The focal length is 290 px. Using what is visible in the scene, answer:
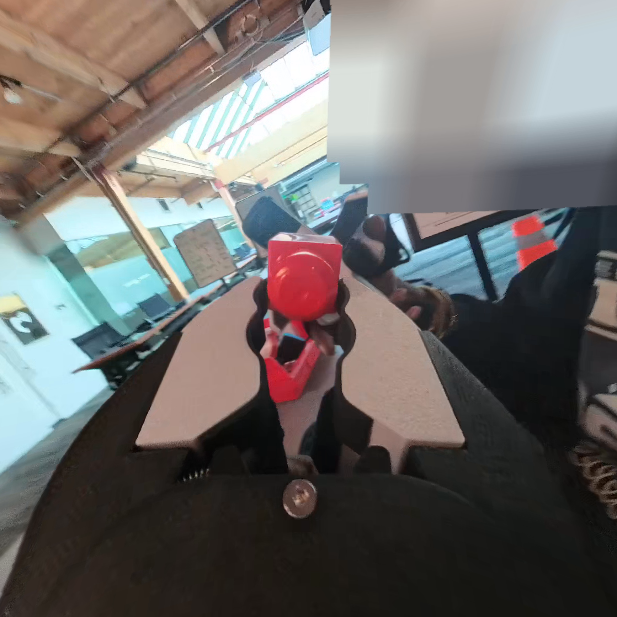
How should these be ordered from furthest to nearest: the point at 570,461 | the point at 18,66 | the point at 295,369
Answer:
the point at 18,66, the point at 295,369, the point at 570,461

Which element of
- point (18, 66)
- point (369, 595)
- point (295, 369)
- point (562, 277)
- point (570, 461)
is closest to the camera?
point (369, 595)

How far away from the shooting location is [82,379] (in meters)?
4.662

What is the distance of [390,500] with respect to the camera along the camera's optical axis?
5.0cm

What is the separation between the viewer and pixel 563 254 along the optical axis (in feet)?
0.912

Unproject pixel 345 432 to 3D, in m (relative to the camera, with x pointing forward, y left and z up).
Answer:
(0.077, -0.010, -0.033)

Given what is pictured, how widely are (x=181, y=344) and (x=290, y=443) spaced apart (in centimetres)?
38.4

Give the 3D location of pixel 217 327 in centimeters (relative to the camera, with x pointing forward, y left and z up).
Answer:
(9.5, 3.0, -0.6)

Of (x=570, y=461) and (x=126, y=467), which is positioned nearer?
(x=126, y=467)

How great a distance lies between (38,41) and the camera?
2373mm

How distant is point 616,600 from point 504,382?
0.180m

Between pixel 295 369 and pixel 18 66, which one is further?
pixel 18 66

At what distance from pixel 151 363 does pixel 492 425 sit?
88 mm

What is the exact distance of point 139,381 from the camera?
7.6cm

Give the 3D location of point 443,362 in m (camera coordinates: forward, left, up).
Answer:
(0.083, -0.038, -0.015)

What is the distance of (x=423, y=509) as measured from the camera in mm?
49

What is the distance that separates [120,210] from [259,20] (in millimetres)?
3219

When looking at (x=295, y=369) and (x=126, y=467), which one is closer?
(x=126, y=467)

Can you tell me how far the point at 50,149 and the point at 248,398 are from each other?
5.124 meters

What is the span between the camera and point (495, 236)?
8.997 feet

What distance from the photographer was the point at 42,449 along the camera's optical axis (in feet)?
11.367

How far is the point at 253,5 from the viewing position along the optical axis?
3.248 metres

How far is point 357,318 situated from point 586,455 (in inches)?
11.00
